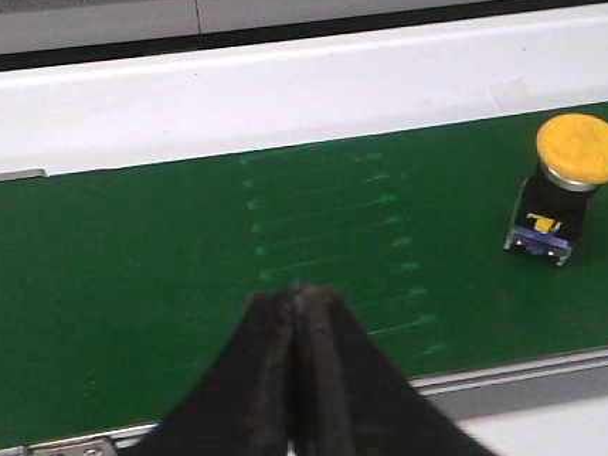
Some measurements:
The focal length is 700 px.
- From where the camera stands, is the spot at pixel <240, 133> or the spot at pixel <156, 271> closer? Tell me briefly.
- Closer: the spot at pixel <156, 271>
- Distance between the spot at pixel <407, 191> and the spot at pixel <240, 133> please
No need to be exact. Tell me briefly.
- Approximately 6 inches.
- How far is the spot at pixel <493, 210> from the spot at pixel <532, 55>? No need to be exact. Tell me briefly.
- Looks like 9 inches.
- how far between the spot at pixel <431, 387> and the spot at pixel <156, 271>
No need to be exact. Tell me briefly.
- About 6 inches apart.
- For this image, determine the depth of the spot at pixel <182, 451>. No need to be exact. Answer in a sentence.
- The camera is 3 inches from the spot at pixel <182, 451>.
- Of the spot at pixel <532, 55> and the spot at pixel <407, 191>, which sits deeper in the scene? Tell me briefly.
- The spot at pixel <532, 55>, I'd say.
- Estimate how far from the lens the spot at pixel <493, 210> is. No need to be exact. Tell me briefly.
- Depth: 15 inches.
